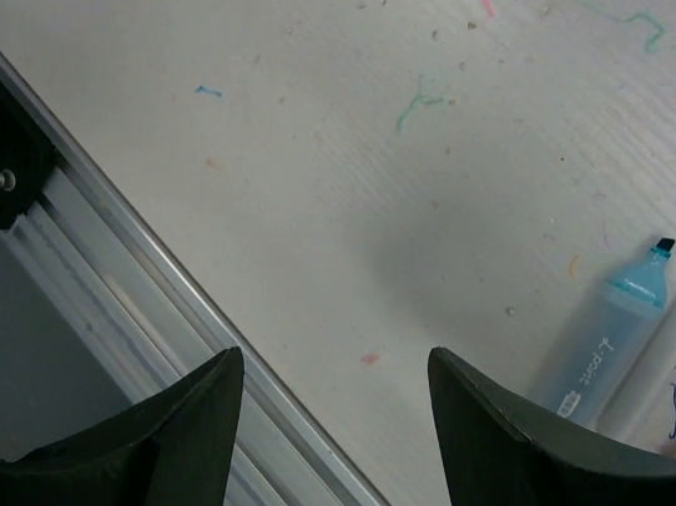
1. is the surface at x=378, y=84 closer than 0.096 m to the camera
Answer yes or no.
no
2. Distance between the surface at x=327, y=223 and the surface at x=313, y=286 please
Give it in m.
Roughly 0.033 m in a straight line.
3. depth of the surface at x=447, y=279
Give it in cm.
Looks like 22.5 cm.
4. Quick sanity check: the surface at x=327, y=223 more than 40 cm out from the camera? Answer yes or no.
no
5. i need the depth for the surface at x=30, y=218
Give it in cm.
Close to 31.1 cm.
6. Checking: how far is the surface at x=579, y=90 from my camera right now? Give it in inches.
That's 7.7 in.
